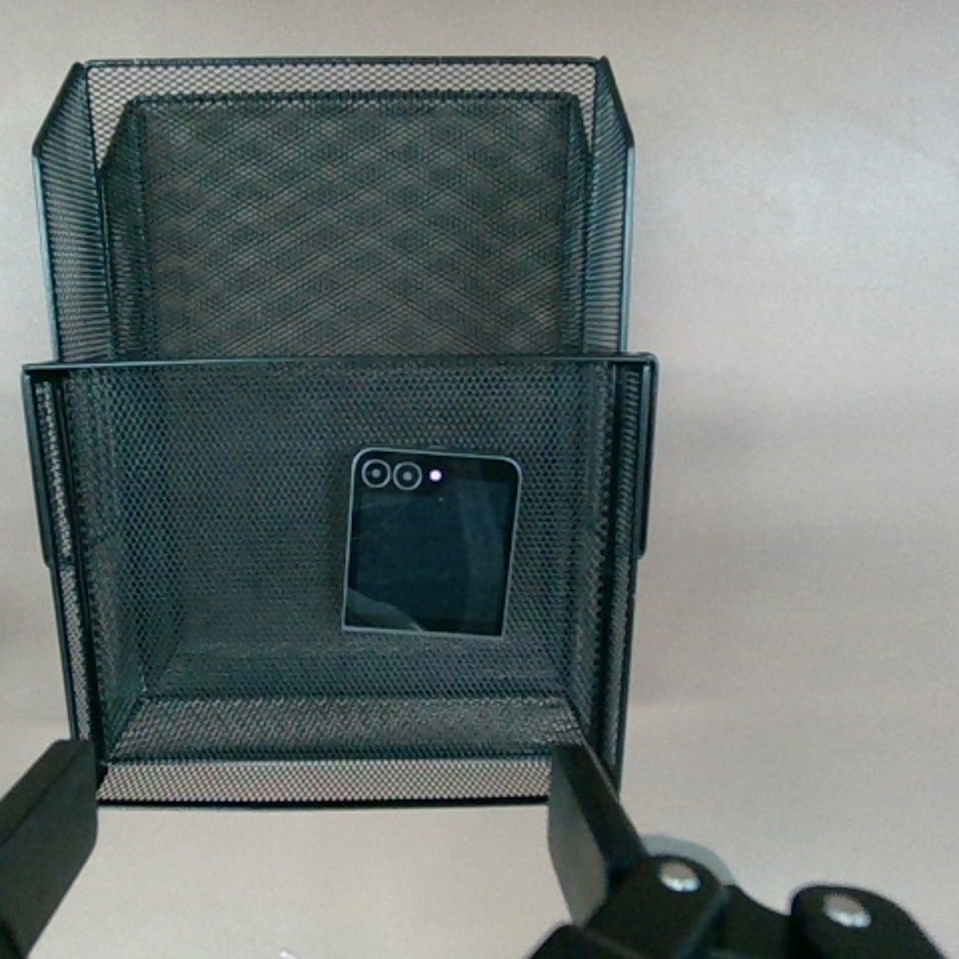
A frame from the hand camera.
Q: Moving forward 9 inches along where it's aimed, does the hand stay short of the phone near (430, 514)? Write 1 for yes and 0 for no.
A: 0
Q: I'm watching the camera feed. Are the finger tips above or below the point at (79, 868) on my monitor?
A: above
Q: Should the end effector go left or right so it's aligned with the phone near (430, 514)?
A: right
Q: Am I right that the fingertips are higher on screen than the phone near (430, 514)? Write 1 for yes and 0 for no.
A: 0
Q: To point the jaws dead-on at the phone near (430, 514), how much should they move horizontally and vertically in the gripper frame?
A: 1.3 inches to the right, 1.0 inches up
